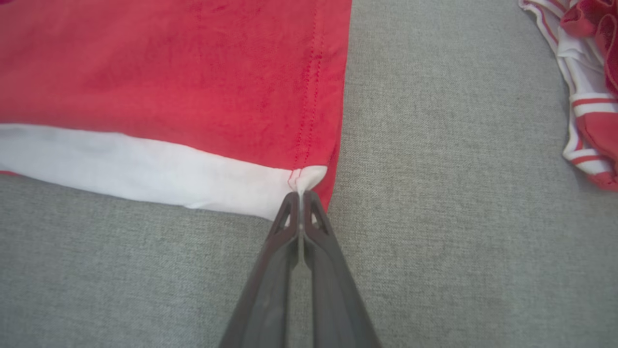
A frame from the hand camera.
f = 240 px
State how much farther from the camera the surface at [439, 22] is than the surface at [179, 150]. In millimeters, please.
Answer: 39
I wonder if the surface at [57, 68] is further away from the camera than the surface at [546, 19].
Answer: Nope.
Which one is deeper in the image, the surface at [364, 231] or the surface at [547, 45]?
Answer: surface at [547, 45]
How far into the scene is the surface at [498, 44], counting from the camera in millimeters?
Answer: 160
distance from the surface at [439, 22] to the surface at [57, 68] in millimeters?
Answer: 248
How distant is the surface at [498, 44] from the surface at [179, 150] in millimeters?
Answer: 221
